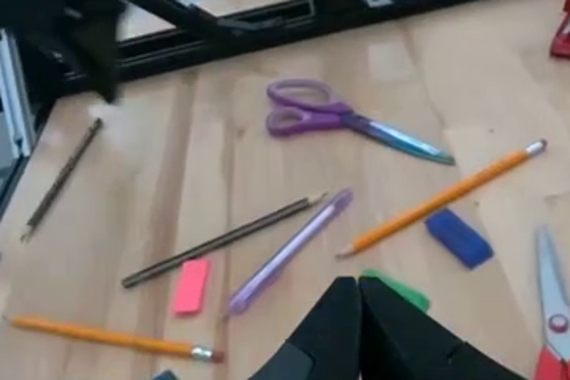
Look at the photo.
- How far is the fingertip position from the thin pencil @ [515, 159]?
- 32.5 cm.
- Find the offset of the pink eraser @ [187, 301] from the fingertip point, expressed in the gripper frame.
- Left: 9.4 cm, down: 13.4 cm, forward: 22.1 cm.
- What is the forward (approach-axis) distance from the jaw tips to the dark pencil @ [300, 205]?
- 28.8 cm.
- Quick sanity check: is the purple pen @ [255, 285] closer than 20 cm to the end effector tips?
- No.
- right shift needed to reach the dark pencil @ [300, 205]?
- No.
